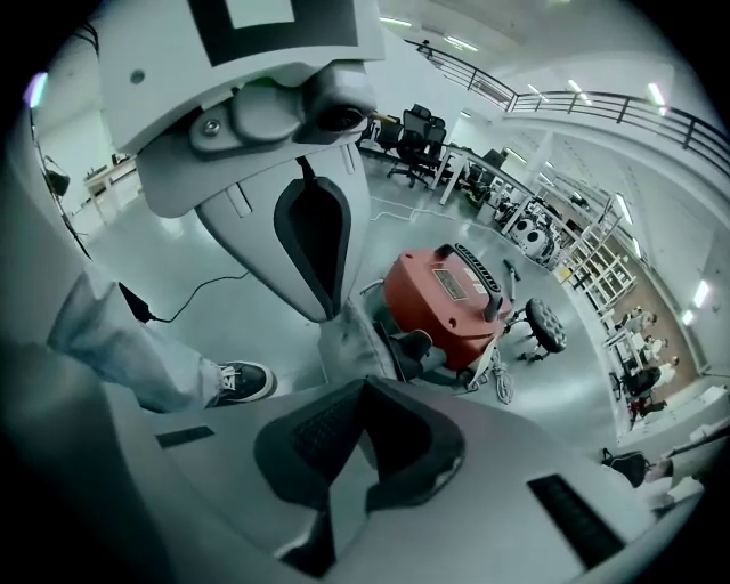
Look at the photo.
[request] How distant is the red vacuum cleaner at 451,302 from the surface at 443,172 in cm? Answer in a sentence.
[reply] In the real scene, the surface at 443,172 and the red vacuum cleaner at 451,302 are separated by 278.6 centimetres, point to point.
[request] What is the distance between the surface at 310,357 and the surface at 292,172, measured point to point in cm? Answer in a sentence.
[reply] The vector from the surface at 310,357 to the surface at 292,172 has a length of 56.1 centimetres.
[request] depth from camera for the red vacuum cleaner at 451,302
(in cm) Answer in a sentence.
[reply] The distance from the camera to the red vacuum cleaner at 451,302 is 21.3 centimetres.
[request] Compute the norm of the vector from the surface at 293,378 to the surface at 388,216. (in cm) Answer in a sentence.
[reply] From the surface at 293,378 to the surface at 388,216 it is 128.9 centimetres.
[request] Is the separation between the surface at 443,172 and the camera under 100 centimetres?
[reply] No
